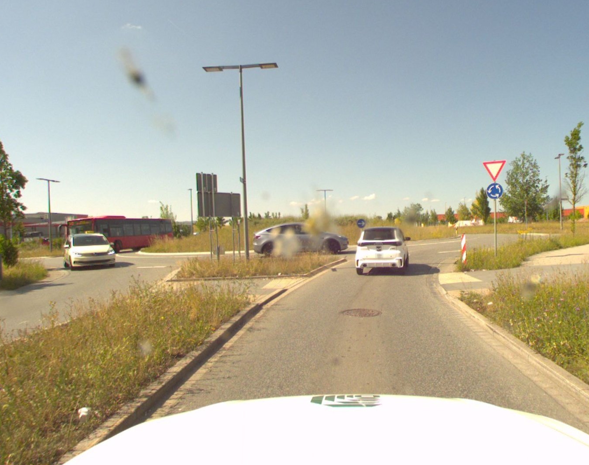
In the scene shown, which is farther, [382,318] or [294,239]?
[294,239]

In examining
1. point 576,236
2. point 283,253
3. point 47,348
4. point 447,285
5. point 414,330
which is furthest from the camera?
point 576,236

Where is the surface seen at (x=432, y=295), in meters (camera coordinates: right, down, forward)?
(3.10, 1.37, 9.15)

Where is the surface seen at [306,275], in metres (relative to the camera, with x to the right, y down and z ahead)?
(0.43, 1.30, 13.03)

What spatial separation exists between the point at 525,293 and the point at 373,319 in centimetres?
237

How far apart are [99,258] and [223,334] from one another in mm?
16250

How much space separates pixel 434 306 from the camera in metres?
7.74

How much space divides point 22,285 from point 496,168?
1698 cm

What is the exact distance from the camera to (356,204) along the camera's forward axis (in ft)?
87.2

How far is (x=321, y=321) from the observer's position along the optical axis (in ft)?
22.7

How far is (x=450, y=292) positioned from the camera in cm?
875

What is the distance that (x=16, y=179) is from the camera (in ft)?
70.8

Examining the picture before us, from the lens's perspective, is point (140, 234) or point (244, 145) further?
point (140, 234)

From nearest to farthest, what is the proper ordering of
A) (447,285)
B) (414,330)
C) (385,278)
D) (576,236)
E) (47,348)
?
(47,348), (414,330), (447,285), (385,278), (576,236)

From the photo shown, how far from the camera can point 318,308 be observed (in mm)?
8120

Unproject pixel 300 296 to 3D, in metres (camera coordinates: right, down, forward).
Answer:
(0.19, 1.44, 9.64)

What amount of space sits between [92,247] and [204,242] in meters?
11.0

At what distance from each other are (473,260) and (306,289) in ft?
19.4

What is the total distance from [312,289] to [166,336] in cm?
603

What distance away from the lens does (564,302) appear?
15.5ft

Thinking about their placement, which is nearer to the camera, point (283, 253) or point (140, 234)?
point (283, 253)

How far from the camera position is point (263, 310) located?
26.5ft

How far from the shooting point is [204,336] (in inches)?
204
